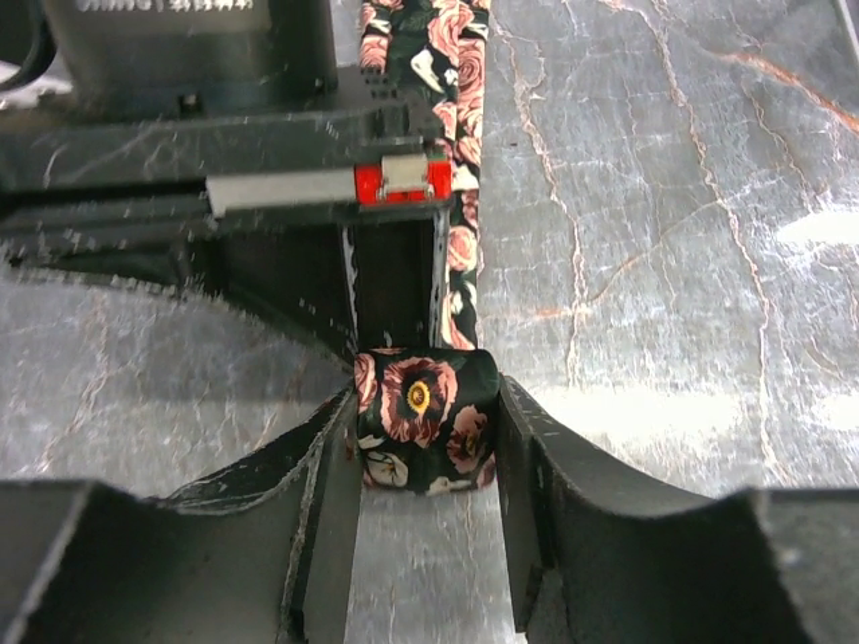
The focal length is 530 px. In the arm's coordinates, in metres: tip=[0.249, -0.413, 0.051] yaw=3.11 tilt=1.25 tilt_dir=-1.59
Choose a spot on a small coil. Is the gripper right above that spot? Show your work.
Small coil: at (422, 416)
Where the gripper would land: (431, 389)
Error right in the image ≈ -0.003 m
Error up in the image ≈ -0.009 m
Image right, in the arm's axes = (cos(yaw), sin(yaw)) = (cos(3.11), sin(3.11)) = (-1.000, 0.032)
Image up, in the arm's axes = (-sin(yaw), cos(yaw)) = (-0.032, -1.000)
Move = error right × image right + error up × image up = -0.003 × (-1.000, 0.032) + (-0.009) × (-0.032, -1.000) = (0.003, 0.009) m
Target = tip + move = (0.249, -0.413) + (0.003, 0.009) = (0.252, -0.404) m
Distance to move = √(0.003² + 0.009²) = 0.009 m
Lined up (within 0.02 m)? 0.009 < 0.02, so yes
